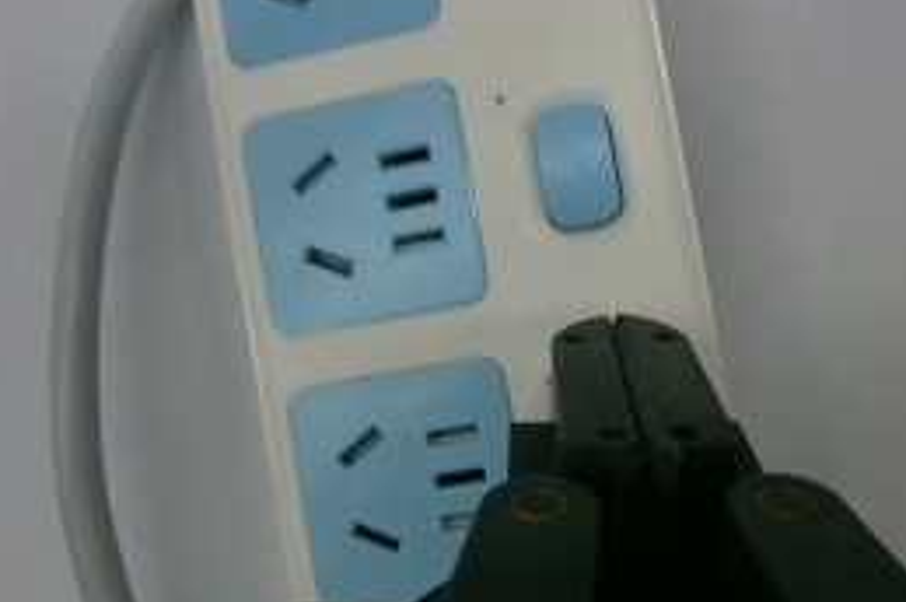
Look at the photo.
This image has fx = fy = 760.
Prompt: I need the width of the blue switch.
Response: 12 mm.

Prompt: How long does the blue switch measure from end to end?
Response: 18 mm.

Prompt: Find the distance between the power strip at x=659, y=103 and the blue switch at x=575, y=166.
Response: 15 mm.

